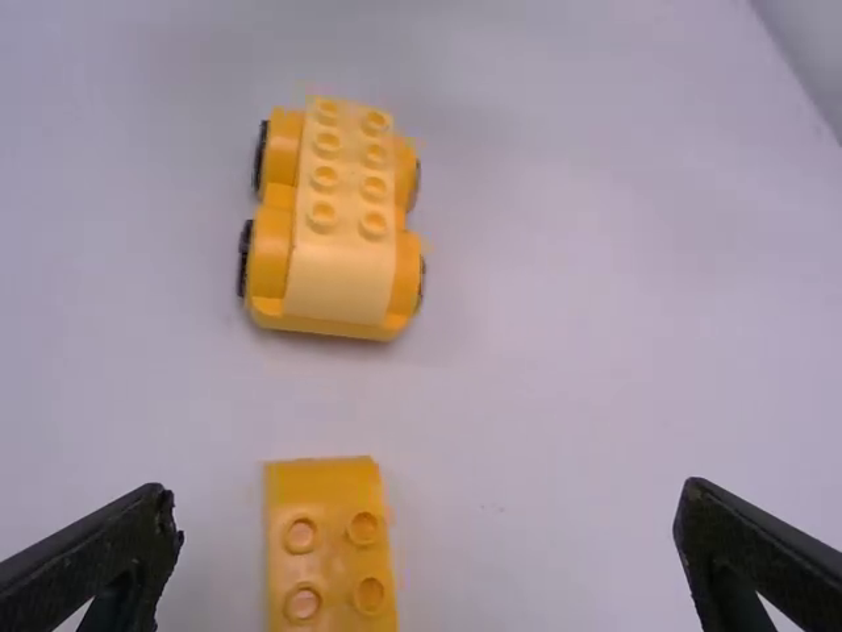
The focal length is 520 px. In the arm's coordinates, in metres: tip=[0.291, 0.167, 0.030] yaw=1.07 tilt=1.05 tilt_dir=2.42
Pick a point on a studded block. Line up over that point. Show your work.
Studded block: at (330, 545)
Going straight down, the gripper lands at: (361, 549)
Offset right in the picture ≈ -0.007 m
Offset up in the picture ≈ 0.001 m
Picture right, in the arm's axes = (cos(yaw), sin(yaw)) = (cos(1.07), sin(1.07)) = (0.480, 0.877)
Picture up, in the arm's axes = (-sin(yaw), cos(yaw)) = (-0.877, 0.480)
Move = offset right · picture right + offset up · picture up = -0.007 · (0.480, 0.877) + 0.001 · (-0.877, 0.480) = (-0.004, -0.006) m
Goal = tip + move = (0.291, 0.167) + (-0.004, -0.006) = (0.287, 0.161) m
Length of the move = √((-0.004)² + (-0.006)²) = 0.007 m
Lined up to begin with (within 0.02 m)? 0.007 < 0.02, so yes
